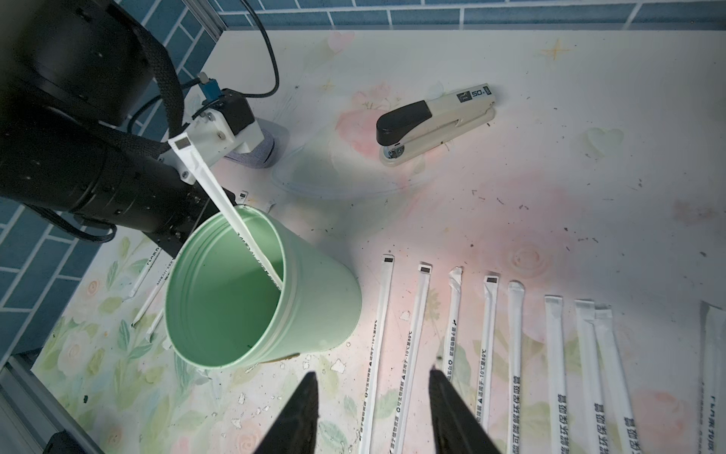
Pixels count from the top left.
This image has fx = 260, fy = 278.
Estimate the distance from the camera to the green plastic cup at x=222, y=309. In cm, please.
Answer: 23 cm.
